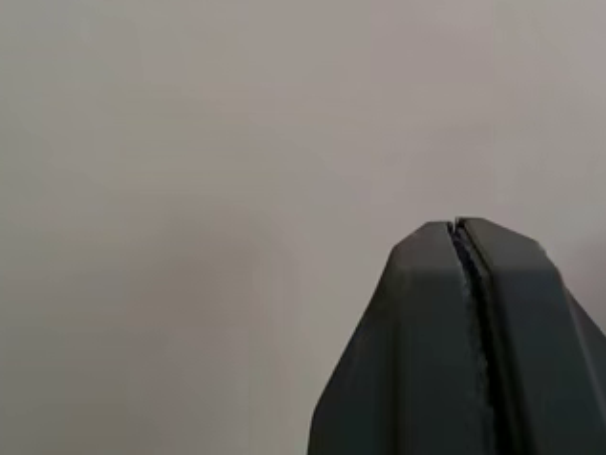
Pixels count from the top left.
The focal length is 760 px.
[request] From this vantage point, how far off is the spot at (331, 433)? Tell me briefly.
[reply] Measured from the camera, the spot at (331, 433) is 6.3 cm away.
[request] At what distance from the camera does the spot at (496, 230) appear? Tell me briefly.
[reply] The spot at (496, 230) lies at roughly 8.2 cm from the camera.
[request] What's the z-distance of the spot at (496, 274) from the camera? Tell me briefly.
[reply] The distance between the lens and the spot at (496, 274) is 7.2 cm.
[request] Find the distance between the spot at (605, 364) and the camera. Tell me briefly.
[reply] Seen from the camera, the spot at (605, 364) lies at a depth of 6.6 cm.
